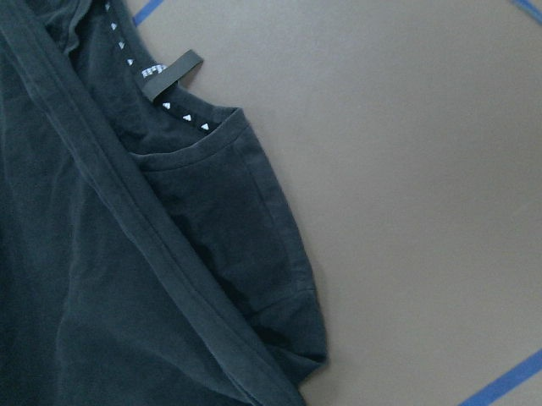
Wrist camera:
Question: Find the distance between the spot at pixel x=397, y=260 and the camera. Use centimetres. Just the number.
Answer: 27.2

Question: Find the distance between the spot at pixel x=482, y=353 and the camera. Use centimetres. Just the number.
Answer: 25.4

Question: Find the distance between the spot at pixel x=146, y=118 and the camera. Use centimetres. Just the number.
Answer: 33.1

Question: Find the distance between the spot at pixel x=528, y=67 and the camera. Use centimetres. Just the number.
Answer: 26.5

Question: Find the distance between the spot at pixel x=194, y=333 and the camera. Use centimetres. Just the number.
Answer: 29.5

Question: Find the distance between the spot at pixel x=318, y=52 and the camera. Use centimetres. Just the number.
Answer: 30.1

